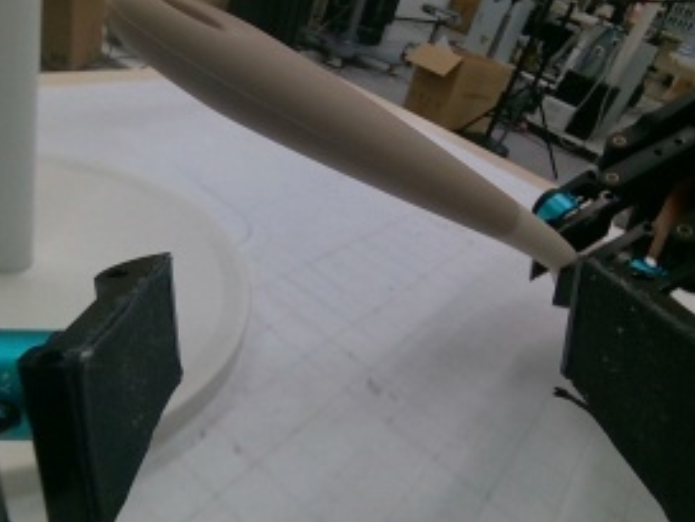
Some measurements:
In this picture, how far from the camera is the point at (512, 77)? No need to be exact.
around 11ft

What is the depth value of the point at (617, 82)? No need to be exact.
around 12ft

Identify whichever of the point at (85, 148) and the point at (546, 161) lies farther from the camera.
the point at (546, 161)

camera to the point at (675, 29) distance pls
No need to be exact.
around 12ft

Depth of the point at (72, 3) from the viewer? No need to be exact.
around 7ft

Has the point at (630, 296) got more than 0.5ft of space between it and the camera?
no

